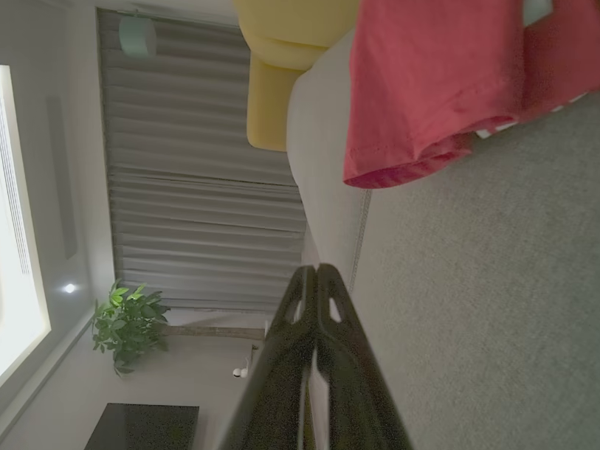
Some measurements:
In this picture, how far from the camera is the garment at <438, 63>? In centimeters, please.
about 16.3 cm
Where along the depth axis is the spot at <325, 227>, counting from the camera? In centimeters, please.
about 74.2 cm
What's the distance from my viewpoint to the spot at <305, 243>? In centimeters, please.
about 379.8 cm
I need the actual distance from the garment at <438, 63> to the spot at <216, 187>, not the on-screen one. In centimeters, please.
about 381.1 cm
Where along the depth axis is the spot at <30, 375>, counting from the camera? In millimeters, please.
about 3158 mm
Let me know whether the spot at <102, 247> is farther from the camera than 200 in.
no
